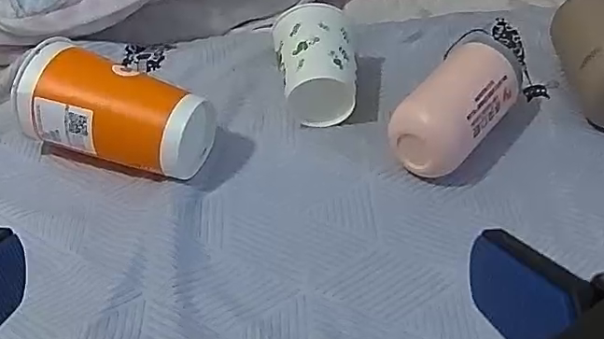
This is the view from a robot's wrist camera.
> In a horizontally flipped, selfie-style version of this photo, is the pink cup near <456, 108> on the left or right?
left
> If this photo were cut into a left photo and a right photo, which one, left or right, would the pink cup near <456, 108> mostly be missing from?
left
